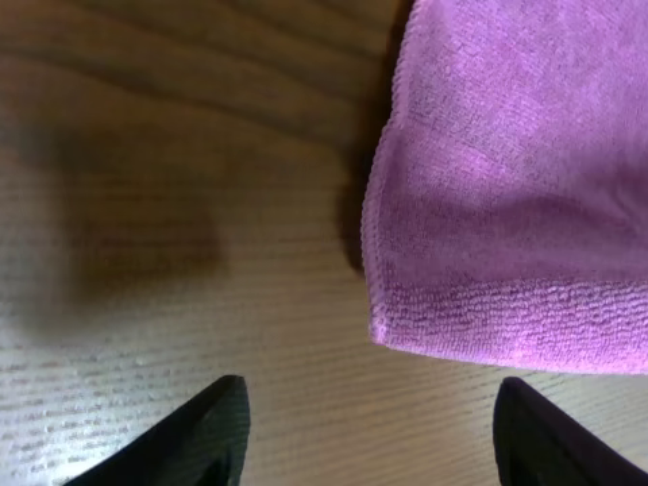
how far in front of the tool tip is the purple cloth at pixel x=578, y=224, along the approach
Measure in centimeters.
9.4 centimeters along the approach axis.
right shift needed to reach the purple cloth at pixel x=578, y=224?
yes
